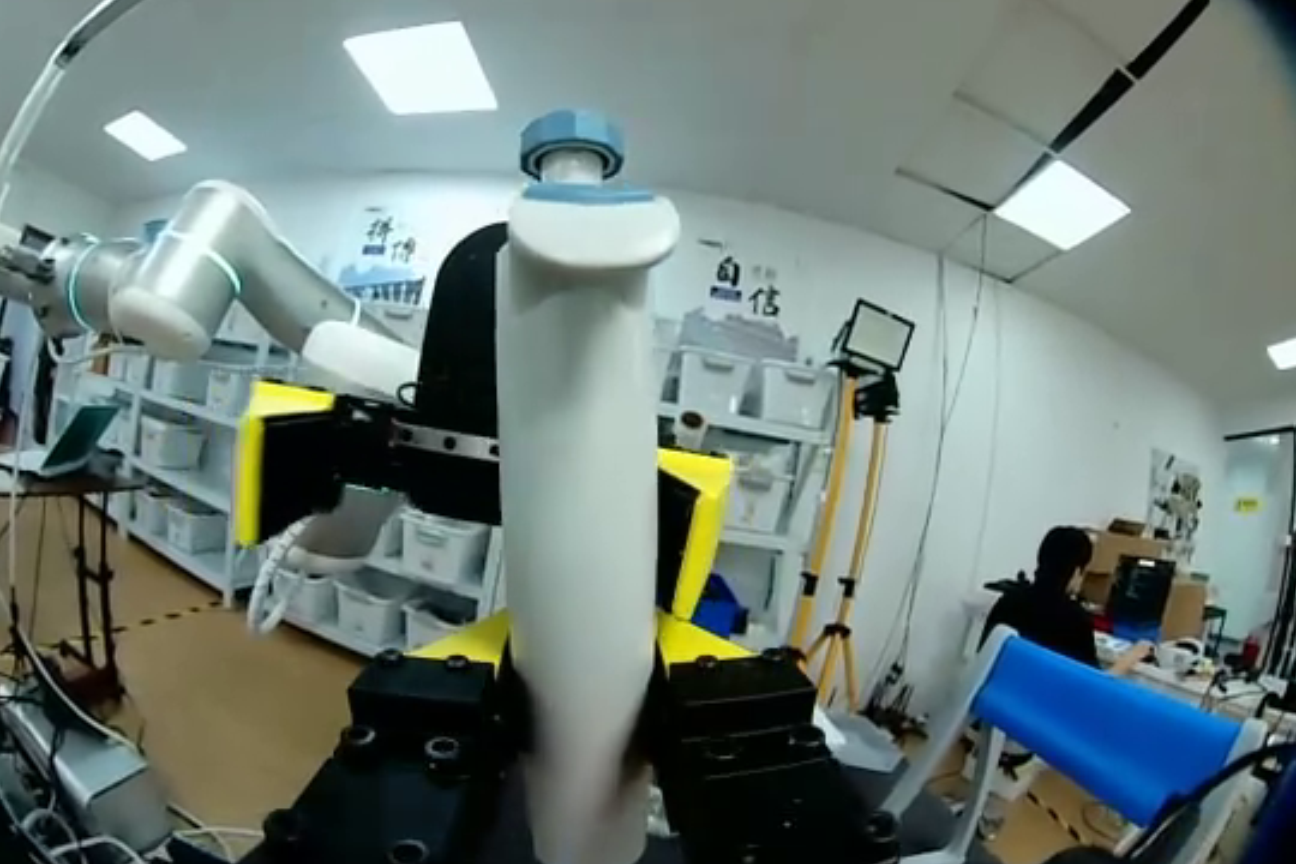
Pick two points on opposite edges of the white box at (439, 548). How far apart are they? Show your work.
True size ≈ 31.8 cm
Edges: (403, 540), (483, 558)
Size in pixels = sqrt((483 - 403)^2 + (558 - 540)^2) = 82 px
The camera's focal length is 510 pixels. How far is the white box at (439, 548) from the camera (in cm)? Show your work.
Distance from the camera = focal length * true size / size in pixels = 510 * 31.8 / 82 = 197.8 cm
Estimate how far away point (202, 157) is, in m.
2.493
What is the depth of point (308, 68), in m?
1.720
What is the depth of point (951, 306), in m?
2.270
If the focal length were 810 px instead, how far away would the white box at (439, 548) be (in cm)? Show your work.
Distance from the camera = focal length * true size / size in pixels = 810 * 31.8 / 82 = 314.1 cm
